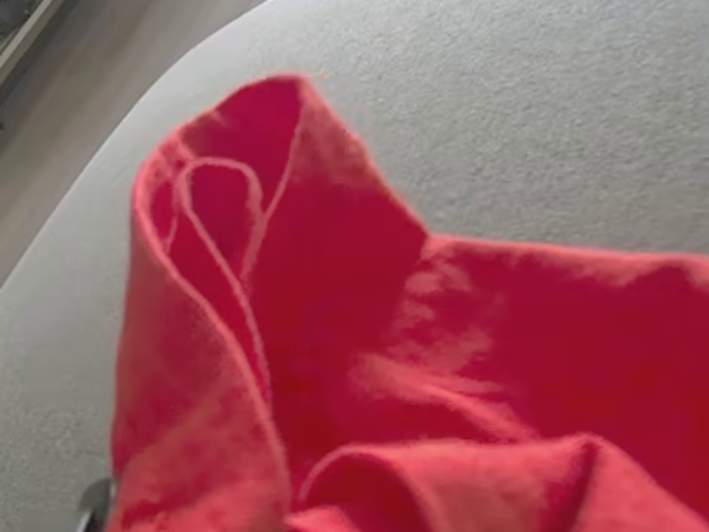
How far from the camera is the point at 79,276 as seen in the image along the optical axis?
40.7cm

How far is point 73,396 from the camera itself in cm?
32.7

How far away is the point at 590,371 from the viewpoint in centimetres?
16.1

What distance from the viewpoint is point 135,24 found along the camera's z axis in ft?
7.478

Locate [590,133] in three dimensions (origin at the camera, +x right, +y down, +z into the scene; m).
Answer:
(0.059, -0.033, 0.250)

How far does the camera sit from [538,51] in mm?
294

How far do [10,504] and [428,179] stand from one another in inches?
7.70

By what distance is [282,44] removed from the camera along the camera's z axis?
45.0 cm

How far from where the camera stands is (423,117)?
1.009ft

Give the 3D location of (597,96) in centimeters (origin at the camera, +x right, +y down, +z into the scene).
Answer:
(6.2, -4.4, 26.0)

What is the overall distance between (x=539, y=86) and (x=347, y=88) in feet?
0.334

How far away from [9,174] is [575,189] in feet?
6.909

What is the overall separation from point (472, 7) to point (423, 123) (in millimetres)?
62

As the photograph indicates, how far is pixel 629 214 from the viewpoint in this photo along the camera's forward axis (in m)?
0.221

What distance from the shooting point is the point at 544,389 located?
0.163 m

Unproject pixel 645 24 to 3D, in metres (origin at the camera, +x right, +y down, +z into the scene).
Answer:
(0.076, -0.064, 0.270)

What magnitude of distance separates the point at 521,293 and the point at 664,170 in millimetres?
70
